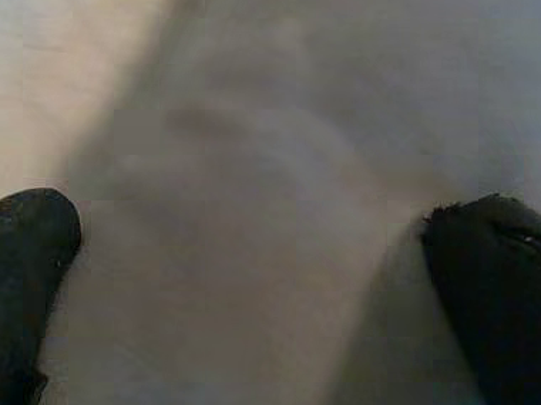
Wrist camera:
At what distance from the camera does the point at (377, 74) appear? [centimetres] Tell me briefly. Somewhere near 11.5 cm.
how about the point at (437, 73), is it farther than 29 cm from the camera no
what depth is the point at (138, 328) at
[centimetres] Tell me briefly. Approximately 8.4 cm.
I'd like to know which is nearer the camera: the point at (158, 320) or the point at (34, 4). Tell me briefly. The point at (158, 320) is the nearer one.
